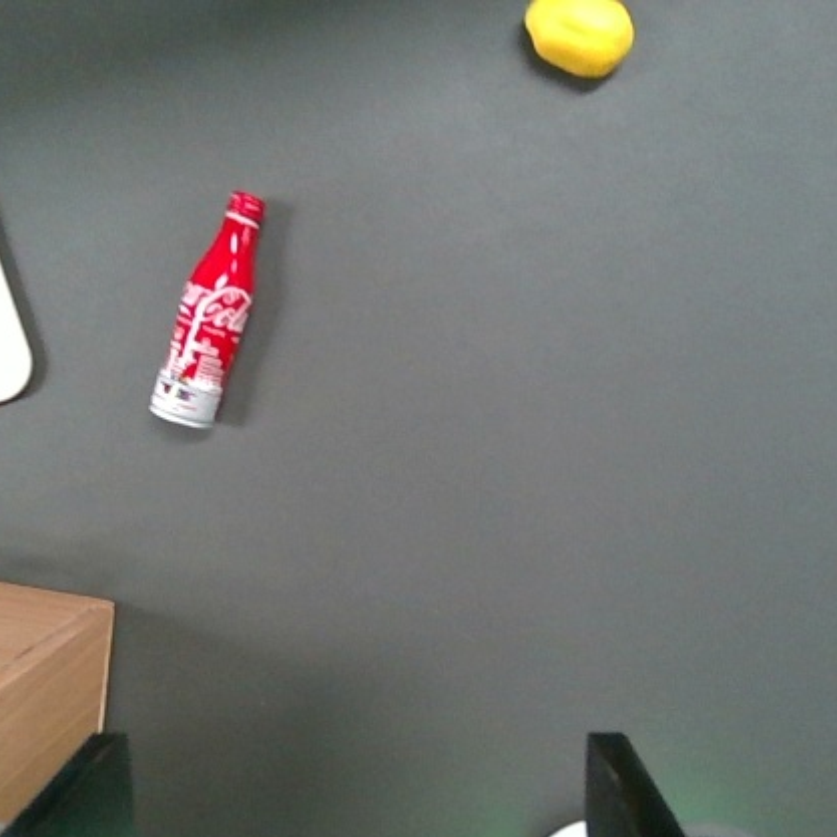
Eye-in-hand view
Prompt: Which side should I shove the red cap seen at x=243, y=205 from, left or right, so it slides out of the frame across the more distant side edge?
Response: Left.

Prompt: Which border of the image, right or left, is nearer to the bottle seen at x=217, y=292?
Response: Left.

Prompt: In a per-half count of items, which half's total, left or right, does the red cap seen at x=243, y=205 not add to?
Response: Right.

